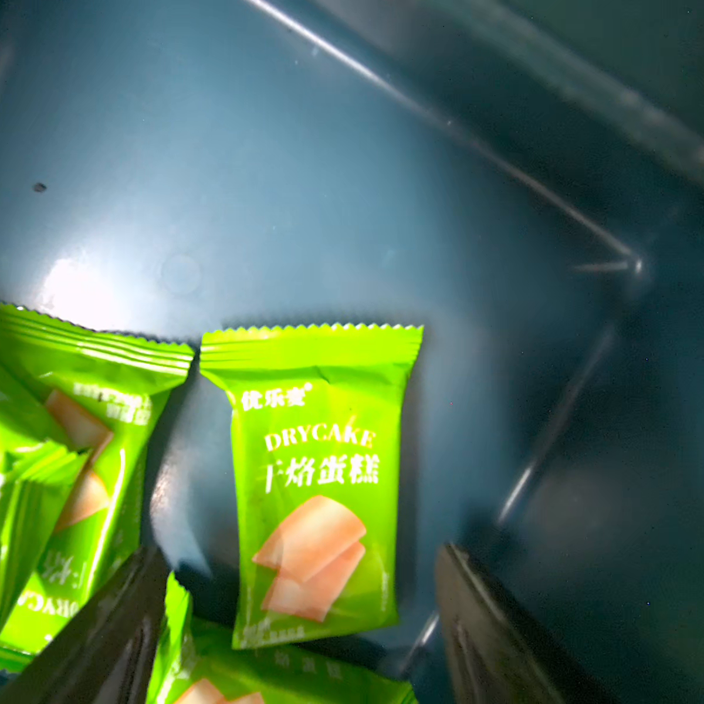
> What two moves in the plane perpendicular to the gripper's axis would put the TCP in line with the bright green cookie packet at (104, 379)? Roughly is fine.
left 5 centimeters, up 3 centimeters
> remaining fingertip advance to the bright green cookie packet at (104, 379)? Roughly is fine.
3 centimeters
